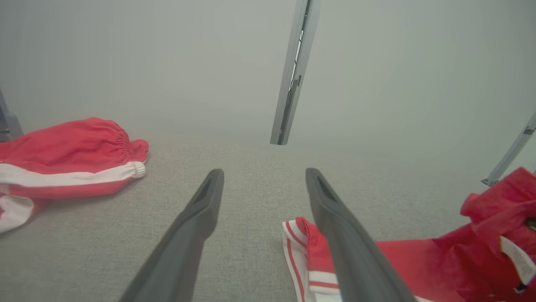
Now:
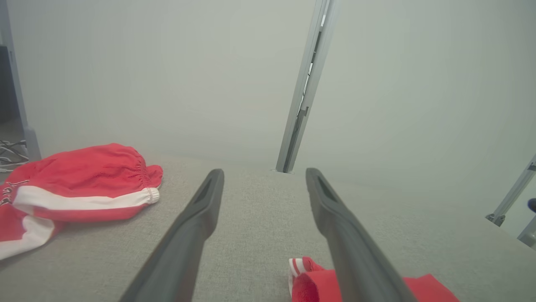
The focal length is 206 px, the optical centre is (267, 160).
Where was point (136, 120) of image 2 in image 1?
[120, 99]
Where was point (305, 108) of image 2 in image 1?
[297, 77]
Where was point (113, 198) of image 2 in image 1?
[95, 173]
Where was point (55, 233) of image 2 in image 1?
[36, 211]
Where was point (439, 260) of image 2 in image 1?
[435, 220]
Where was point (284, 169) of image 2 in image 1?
[279, 143]
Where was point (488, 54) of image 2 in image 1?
[487, 12]
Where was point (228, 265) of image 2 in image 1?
[219, 234]
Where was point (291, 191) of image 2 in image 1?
[285, 161]
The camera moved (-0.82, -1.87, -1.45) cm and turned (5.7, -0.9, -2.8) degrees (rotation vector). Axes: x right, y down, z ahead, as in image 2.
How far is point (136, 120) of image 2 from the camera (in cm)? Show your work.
In image 1: (120, 99)
Lens distortion: small
Without the rotation = (120, 99) rotated by (-5.7, 0.9, 2.8) degrees = (131, 115)
Shift in x = 131 − 136 = -5 px, too small to triangulate
Depth by eye ≈ 71.3 cm
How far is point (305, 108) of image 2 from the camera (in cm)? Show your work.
In image 1: (297, 77)
Lens distortion: small
Without the rotation = (297, 77) rotated by (-5.7, 0.9, 2.8) degrees = (303, 101)
Shift in y = 101 − 108 = -7 px, too small to triangulate
Depth by eye ≈ 71.6 cm
